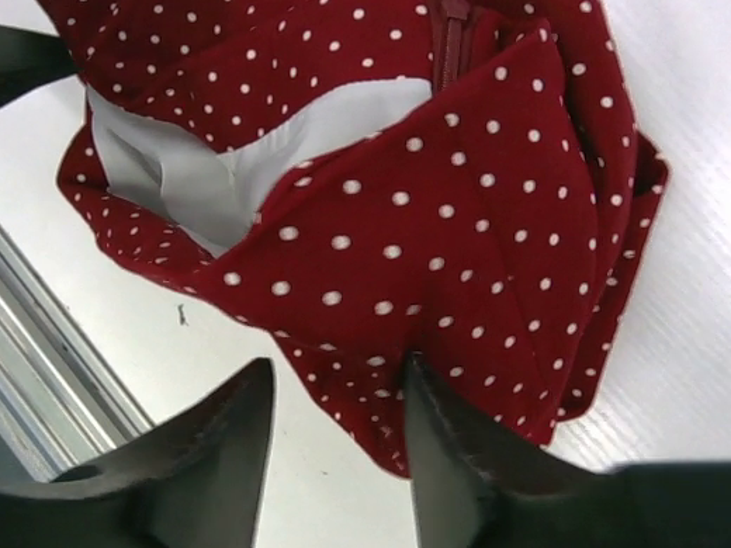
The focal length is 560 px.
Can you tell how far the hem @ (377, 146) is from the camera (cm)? About 12.7 centimetres.
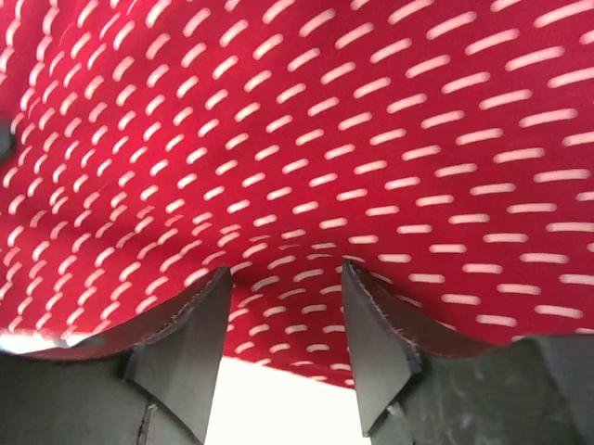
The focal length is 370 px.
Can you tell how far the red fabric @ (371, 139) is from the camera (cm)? About 12.3 centimetres.
